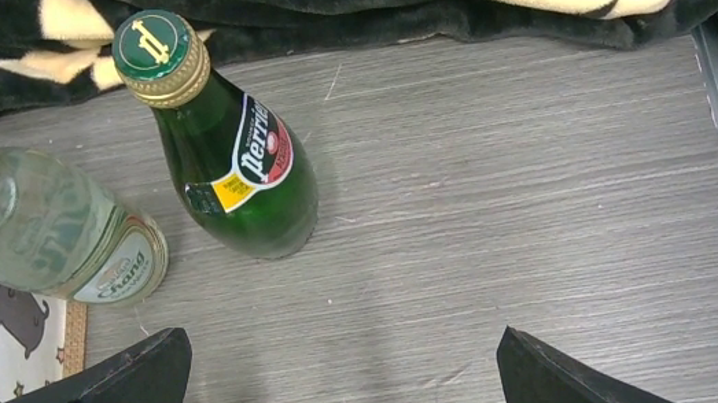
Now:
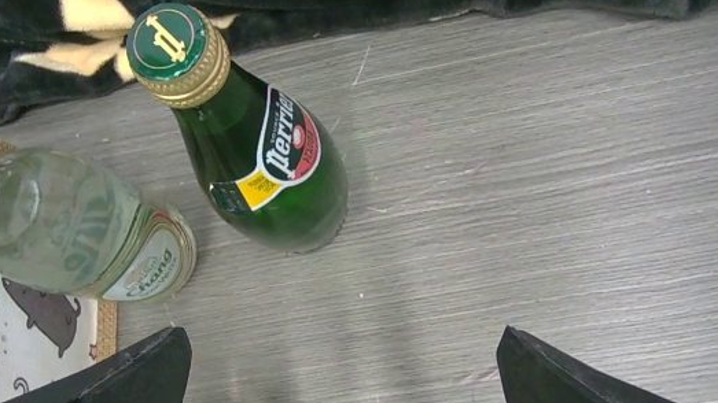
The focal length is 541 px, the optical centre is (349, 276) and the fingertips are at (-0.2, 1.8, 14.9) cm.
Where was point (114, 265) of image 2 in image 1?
[87, 264]
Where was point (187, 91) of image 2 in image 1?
[169, 91]
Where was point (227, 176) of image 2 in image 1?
[203, 177]
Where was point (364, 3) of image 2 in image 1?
[336, 23]
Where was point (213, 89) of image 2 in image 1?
[193, 91]
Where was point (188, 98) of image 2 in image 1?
[170, 98]
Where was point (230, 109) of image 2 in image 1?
[208, 112]
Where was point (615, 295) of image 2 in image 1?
[570, 303]
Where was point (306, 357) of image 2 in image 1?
[275, 361]
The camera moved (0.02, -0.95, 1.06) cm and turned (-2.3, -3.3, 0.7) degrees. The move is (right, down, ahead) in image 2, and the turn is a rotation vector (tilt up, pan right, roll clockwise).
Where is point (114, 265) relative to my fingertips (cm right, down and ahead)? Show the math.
Same point in image 1: (87, 264)
Lens distortion: small
Without the rotation = (87, 264) rotated by (2.3, 3.3, -0.7) degrees = (124, 246)
Shift in y = 246 - 265 = -19 px
Pixels from centre = 246 - 276 = -30 px
Depth = (focal length × move down - pixels from centre × move ahead) / shift = (541 × (-0.95) - (-30) × 1.06) / (-19) = (-513.95 - (-31.8)) / (-19) = -482.15 / (-19) = 25.4 cm
Right of the camera = (x - centre x) × depth / focal length = (114 - 349) × 25.4 / 541 = -11.0 cm
Down from the camera = (y - centre y) × depth / focal length = (265 - 276) × 25.4 / 541 = -0.5 cm
From the fingertips = (right, down, depth) - fingertips = (-11.0, -0.5, 25.4) - (-0.2, 1.8, 14.9) = (-10.8, -2.3, 10.5) cm
Between the fingers? no
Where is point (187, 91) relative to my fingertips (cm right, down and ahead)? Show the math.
Same point in image 1: (169, 91)
Lens distortion: small
Without the rotation = (169, 91) rotated by (2.3, 3.3, -0.7) degrees = (198, 72)
Shift in y = 72 - 91 = -19 px
Pixels from centre = 72 - 276 = -204 px
Depth = (focal length × move down - pixels from centre × move ahead) / shift = (541 × (-0.95) - (-204) × 1.06) / (-19) = (-513.95 - (-216.24)) / (-19) = -297.71 / (-19) = 15.7 cm
Right of the camera = (x - centre x) × depth / focal length = (187 - 349) × 15.7 / 541 = -4.7 cm
Down from the camera = (y - centre y) × depth / focal length = (91 - 276) × 15.7 / 541 = -5.4 cm
From the fingertips = (right, down, depth) - fingertips = (-4.7, -5.4, 15.7) - (-0.2, 1.8, 14.9) = (-4.5, -7.2, 0.8) cm
Between the fingers? no
